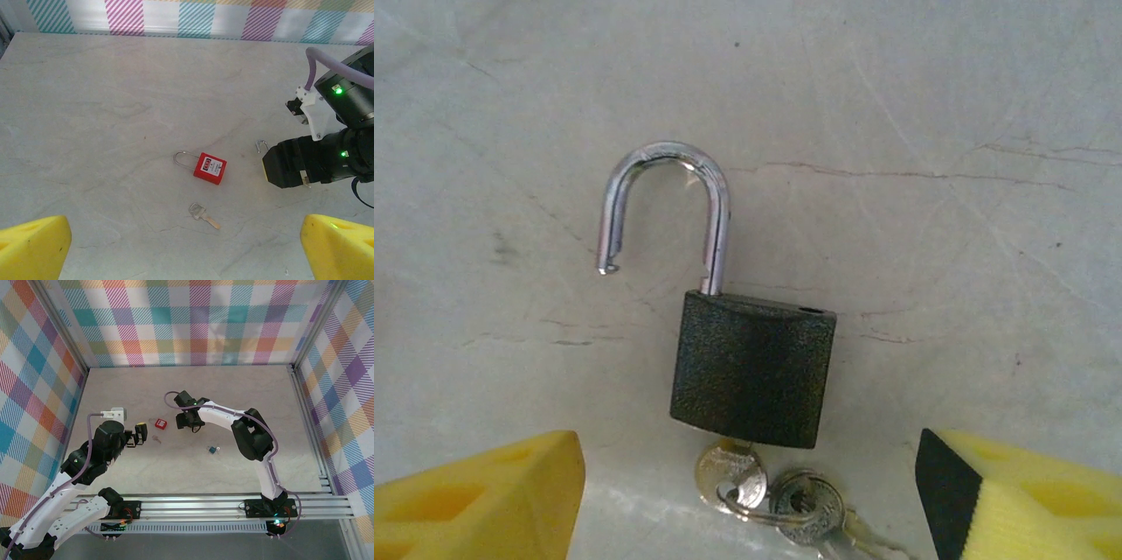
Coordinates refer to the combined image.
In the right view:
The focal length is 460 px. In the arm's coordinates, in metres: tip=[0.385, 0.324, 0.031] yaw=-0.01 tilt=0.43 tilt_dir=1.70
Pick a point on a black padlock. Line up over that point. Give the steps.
Black padlock: at (751, 367)
Where the gripper would land: (750, 448)
Error right in the picture ≈ 0.001 m
Error up in the picture ≈ 0.017 m
Picture right, in the arm's axes = (cos(yaw), sin(yaw)) = (cos(-0.01), sin(-0.01)) = (1.000, -0.010)
Picture up, in the arm's axes = (-sin(yaw), cos(yaw)) = (0.010, 1.000)
Move = error right × picture right + error up × picture up = 0.001 × (1.000, -0.010) + 0.017 × (0.010, 1.000) = (0.001, 0.017) m
Target = tip + move = (0.385, 0.324) + (0.001, 0.017) = (0.386, 0.341) m
Length of the move = √(0.001² + 0.017²) = 0.017 m
Lined up already (within 0.02 m)? 0.017 < 0.02, so yes
